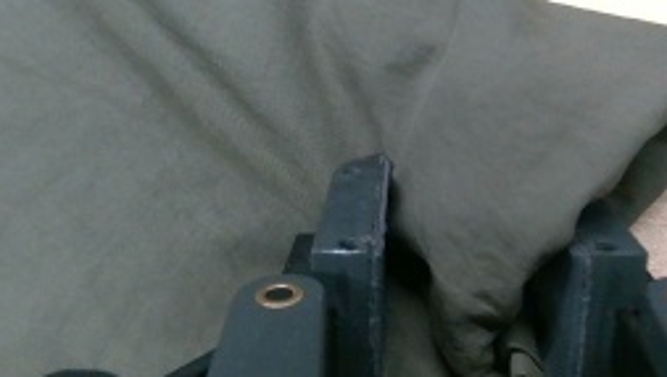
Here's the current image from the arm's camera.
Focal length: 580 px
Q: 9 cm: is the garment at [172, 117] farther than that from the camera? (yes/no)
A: yes
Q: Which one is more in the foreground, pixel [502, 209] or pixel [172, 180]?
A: pixel [502, 209]
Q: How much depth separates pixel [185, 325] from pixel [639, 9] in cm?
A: around 3.8 cm
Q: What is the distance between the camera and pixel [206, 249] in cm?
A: around 10.2 cm
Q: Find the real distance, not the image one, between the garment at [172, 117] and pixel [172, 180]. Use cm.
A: around 1.8 cm
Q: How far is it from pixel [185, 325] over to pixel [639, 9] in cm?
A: around 12.7 cm
